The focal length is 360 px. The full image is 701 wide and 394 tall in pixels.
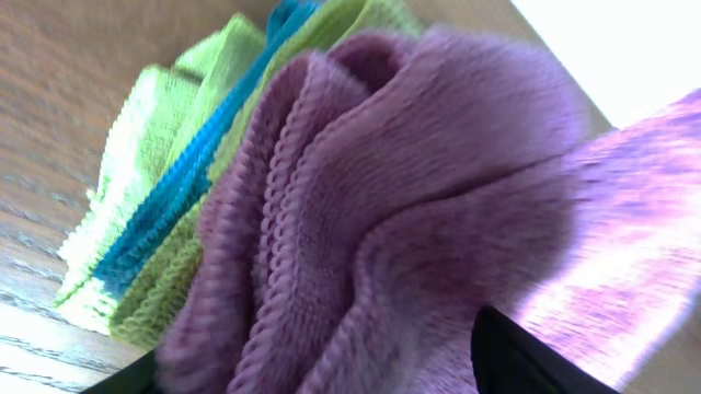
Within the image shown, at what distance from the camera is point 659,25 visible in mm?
276

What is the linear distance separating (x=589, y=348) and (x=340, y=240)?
0.098 metres

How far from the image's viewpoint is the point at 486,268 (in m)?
0.093

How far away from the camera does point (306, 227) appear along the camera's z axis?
0.236 feet

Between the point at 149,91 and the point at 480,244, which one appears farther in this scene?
the point at 149,91

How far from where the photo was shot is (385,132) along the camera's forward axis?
7.4 cm

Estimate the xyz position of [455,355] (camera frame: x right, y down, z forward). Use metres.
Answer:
(0.028, 0.043, 0.096)

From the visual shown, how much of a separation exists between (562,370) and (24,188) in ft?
0.572

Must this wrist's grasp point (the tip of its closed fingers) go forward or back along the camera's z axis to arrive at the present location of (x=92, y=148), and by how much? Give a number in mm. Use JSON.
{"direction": "forward", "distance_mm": 44}

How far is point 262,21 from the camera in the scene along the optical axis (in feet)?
0.571

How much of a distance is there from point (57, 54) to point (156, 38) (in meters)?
0.036

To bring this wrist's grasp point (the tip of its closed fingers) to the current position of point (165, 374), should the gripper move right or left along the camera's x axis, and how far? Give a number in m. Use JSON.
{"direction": "left", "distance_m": 0.031}

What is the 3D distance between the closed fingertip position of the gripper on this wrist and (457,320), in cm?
2.9

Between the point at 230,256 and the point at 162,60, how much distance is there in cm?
12.5

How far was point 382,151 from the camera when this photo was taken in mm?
76

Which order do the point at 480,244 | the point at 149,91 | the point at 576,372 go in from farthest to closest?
the point at 149,91
the point at 480,244
the point at 576,372

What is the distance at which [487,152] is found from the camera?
0.084m

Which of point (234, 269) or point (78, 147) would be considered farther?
point (78, 147)

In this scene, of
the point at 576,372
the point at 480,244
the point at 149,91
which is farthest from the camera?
the point at 149,91

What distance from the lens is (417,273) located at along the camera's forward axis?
0.088 meters

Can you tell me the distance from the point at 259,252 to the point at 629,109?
41.6cm

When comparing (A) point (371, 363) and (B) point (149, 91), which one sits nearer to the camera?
(A) point (371, 363)

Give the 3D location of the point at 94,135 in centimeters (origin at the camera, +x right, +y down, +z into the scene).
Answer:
(-10.3, -2.5, 14.0)

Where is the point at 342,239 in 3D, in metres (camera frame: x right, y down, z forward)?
(-0.002, 0.009, 0.079)

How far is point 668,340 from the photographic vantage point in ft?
1.380

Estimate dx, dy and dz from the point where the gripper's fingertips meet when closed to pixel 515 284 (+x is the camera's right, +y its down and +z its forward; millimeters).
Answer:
(46, -10, 2)
